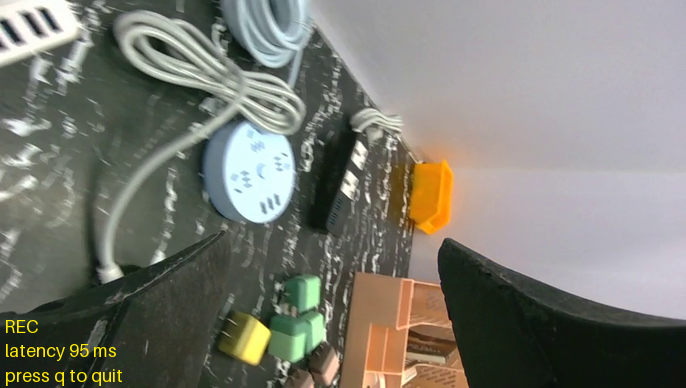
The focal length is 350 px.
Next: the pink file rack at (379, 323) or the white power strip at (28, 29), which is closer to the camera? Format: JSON {"value": "white power strip"}
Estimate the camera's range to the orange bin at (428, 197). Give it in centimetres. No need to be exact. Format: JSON {"value_cm": 88}
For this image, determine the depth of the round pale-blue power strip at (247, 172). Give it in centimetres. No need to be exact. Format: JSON {"value_cm": 35}
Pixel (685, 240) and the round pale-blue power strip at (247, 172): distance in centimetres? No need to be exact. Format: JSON {"value_cm": 91}
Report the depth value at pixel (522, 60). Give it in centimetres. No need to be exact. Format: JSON {"value_cm": 52}
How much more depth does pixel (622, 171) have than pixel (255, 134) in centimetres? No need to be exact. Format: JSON {"value_cm": 46}
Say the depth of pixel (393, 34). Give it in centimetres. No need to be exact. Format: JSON {"value_cm": 52}
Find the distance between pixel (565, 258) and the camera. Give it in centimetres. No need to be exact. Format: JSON {"value_cm": 81}
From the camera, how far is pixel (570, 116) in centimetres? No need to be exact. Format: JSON {"value_cm": 64}
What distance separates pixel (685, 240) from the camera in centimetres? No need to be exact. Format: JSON {"value_cm": 73}
